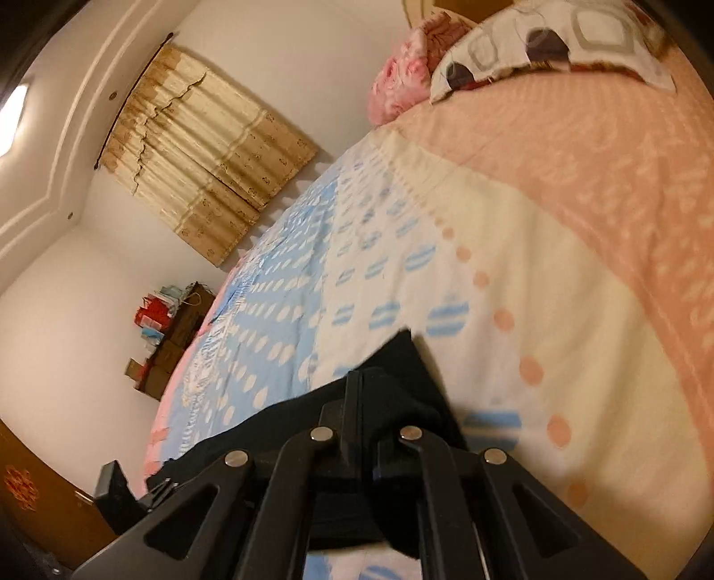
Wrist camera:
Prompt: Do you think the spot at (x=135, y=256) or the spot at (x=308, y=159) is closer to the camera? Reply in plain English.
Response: That would be the spot at (x=308, y=159).

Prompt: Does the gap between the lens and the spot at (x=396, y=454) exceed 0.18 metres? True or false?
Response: false

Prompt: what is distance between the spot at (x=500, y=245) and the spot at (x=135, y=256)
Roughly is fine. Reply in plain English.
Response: About 3.44 metres apart.

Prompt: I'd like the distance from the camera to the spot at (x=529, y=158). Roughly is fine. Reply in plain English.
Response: Roughly 0.18 metres from the viewpoint.

